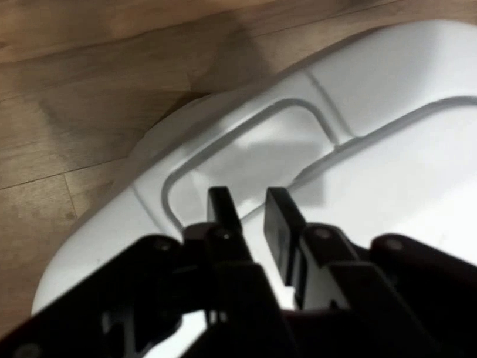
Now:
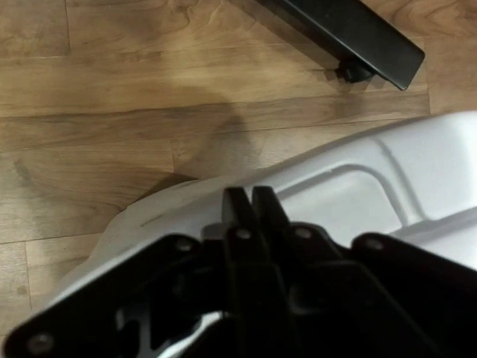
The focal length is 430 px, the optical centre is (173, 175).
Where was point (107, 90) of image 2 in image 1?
[112, 17]
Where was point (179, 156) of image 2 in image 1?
[193, 72]
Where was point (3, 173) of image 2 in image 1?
[31, 114]
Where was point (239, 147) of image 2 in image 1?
[251, 54]
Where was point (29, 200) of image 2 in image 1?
[59, 135]
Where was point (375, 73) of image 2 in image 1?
out of view
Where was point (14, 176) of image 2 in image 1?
[42, 115]
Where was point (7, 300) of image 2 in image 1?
[58, 226]
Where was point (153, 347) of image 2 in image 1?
on the gripper
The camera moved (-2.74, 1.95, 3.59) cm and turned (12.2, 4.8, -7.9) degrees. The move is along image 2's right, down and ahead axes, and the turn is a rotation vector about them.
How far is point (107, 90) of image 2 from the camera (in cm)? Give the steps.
Match in image 1: (112, 17)
Lens distortion: small
Without the rotation = (112, 17) rotated by (-12.2, -4.8, 7.9) degrees = (94, 104)
Disparity in y = 104 - 90 = 14 px
Pixels from centre = 104 - 175 = -71 px
Depth = (focal length × move down - pixels from centre × move ahead) / disparity = (430 × 1.95 - (-71) × 3.59) / 14 = (838.5 - (-254.89)) / 14 = 1093.39 / 14 = 78.1 cm
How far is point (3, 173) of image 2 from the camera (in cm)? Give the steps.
Match in image 1: (31, 114)
Lens distortion: small
Without the rotation = (31, 114) rotated by (-12.2, -4.8, 7.9) degrees = (-4, 184)
Disparity in y = 184 - 173 = 11 px
Pixels from centre = 184 - 175 = 9 px
Depth = (focal length × move down - pixels from centre × move ahead) / disparity = (430 × 1.95 - 9 × 3.59) / 11 = (838.5 - 32.31) / 11 = 806.19 / 11 = 73.3 cm
